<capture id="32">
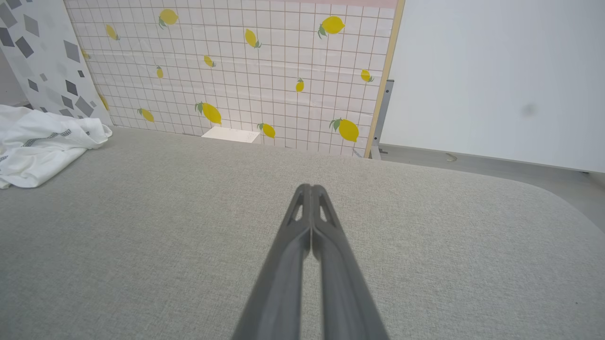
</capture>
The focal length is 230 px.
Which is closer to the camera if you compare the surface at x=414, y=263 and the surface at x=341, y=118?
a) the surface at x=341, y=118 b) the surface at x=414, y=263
b)
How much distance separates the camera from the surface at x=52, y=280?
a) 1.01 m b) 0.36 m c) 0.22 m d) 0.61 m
c)
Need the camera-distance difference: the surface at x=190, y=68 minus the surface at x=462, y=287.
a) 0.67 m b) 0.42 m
a)
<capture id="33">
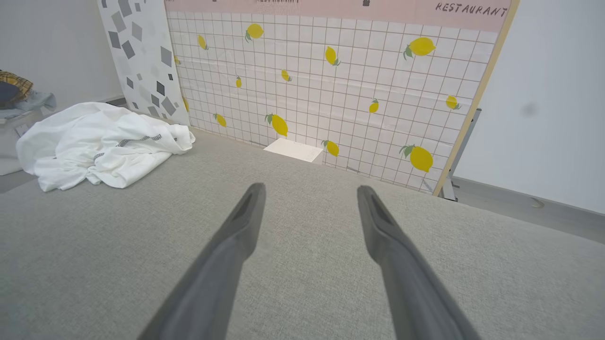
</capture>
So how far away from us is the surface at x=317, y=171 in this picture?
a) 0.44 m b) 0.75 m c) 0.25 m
a)
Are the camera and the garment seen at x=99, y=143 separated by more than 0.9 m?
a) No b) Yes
a)
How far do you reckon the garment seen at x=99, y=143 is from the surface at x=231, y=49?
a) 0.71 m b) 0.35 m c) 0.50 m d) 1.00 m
a)
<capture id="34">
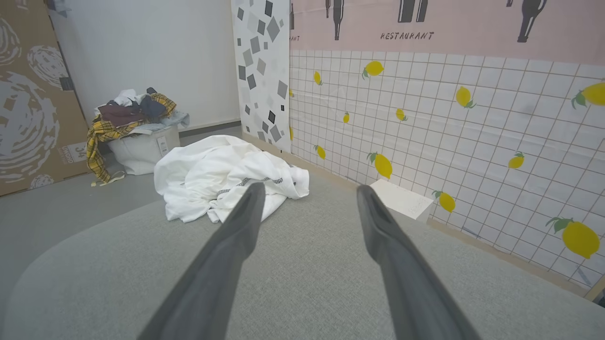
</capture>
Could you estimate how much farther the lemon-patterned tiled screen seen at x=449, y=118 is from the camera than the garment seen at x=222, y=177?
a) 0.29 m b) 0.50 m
a)
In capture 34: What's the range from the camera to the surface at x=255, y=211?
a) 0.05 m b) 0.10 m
b)
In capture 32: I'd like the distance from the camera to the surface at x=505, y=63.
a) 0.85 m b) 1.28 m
a)
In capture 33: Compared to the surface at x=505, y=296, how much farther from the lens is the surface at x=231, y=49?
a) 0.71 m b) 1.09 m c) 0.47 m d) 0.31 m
a)
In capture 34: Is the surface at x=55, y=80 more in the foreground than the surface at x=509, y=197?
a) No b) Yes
a)
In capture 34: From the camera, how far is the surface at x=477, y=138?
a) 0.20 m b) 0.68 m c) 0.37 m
b)
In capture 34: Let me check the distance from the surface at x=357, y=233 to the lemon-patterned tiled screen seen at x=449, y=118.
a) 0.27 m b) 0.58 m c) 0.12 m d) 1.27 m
b)
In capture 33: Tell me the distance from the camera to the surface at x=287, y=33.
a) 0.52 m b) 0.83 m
b)
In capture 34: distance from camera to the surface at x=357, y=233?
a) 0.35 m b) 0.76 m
a)
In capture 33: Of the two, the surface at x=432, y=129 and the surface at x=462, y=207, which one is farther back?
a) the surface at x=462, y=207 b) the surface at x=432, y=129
b)
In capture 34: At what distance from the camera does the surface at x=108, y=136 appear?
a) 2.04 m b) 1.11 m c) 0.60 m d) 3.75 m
b)
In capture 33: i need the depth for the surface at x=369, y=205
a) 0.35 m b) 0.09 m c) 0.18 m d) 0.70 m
b)
